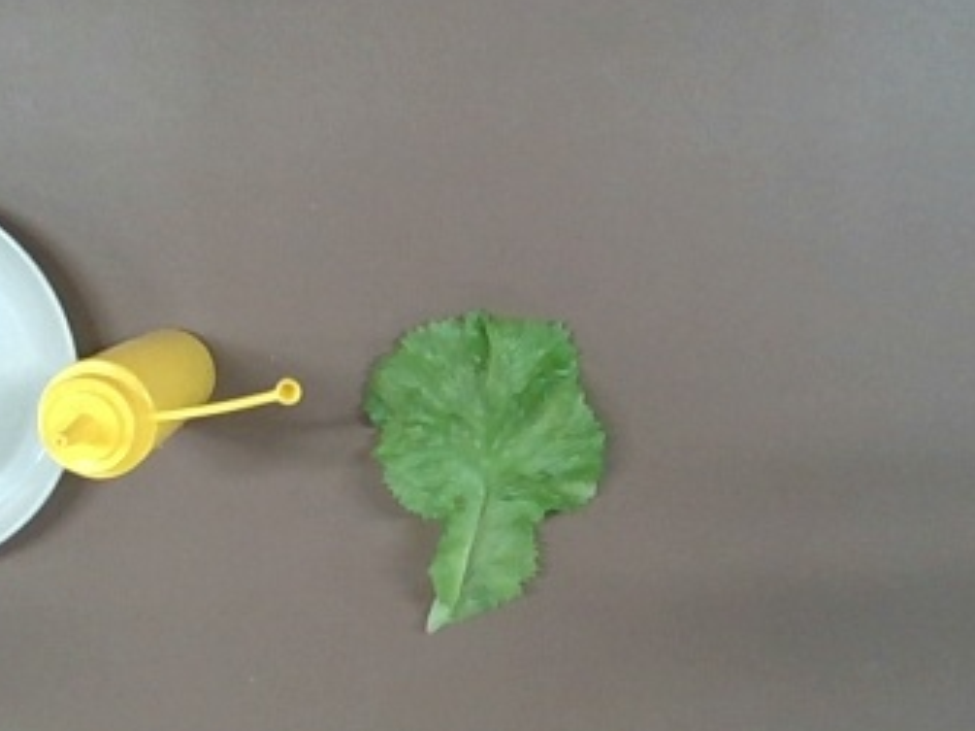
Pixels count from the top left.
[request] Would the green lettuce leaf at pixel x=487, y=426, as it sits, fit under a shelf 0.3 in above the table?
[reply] no
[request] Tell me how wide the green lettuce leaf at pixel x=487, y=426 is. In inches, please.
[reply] ~4.3 in
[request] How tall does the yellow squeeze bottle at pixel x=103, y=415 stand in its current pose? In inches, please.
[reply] ~6.3 in
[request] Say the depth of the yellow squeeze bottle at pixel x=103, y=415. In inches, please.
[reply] ~17.0 in
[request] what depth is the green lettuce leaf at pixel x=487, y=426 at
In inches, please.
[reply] ~22.5 in
